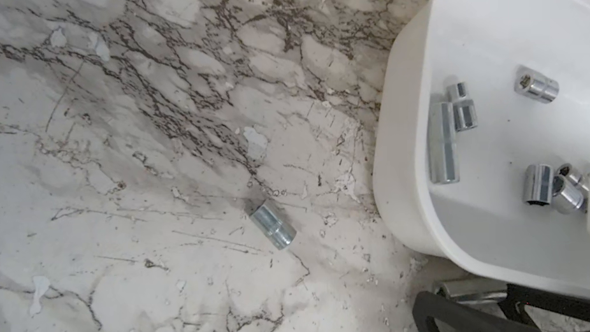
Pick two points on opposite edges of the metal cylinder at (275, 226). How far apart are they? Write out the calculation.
True size ≈ 2.5 cm
Edge pixels: (259, 206), (289, 243)
Size in the image = √((289 - 259)² + (243 - 206)²) = 48 px
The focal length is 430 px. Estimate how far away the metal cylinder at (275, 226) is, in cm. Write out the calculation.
Distance = focal length × true size / size in the image = 430 × 2.5 / 48 = 22.4 cm
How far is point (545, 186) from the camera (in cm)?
29.8
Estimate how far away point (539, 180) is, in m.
0.300
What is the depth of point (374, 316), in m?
0.257
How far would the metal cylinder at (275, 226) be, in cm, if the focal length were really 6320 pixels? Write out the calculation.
Distance = focal length × true size / size in the image = 6320 × 2.5 / 48 = 329.2 cm
